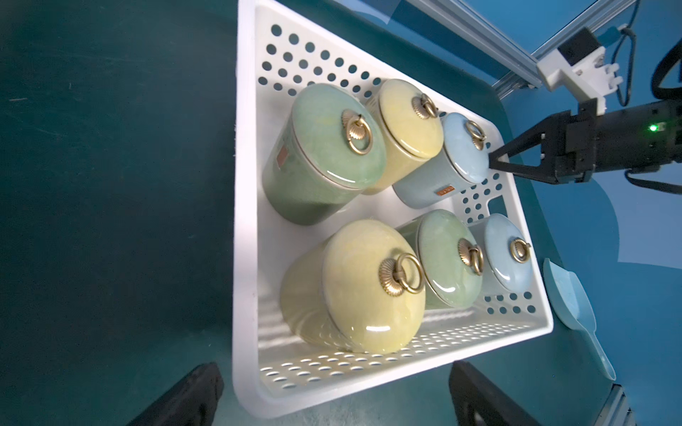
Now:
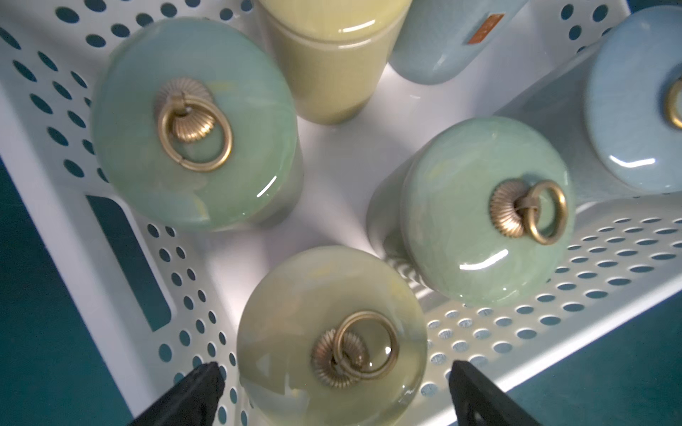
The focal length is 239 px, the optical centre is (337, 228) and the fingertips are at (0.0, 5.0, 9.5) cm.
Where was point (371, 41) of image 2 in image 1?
[412, 157]
